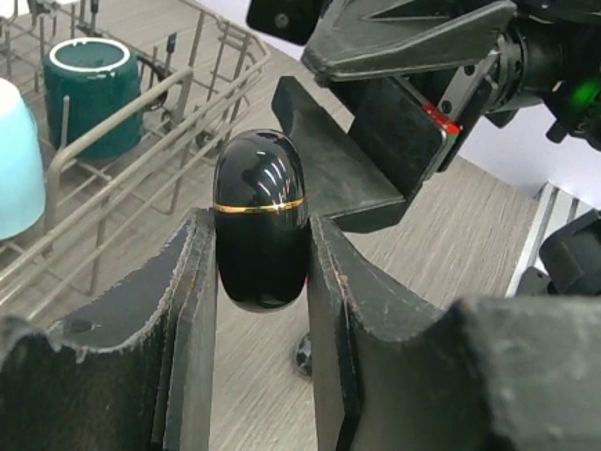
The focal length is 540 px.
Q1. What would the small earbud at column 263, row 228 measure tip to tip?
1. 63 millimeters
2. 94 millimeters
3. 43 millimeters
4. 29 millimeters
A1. 3. 43 millimeters

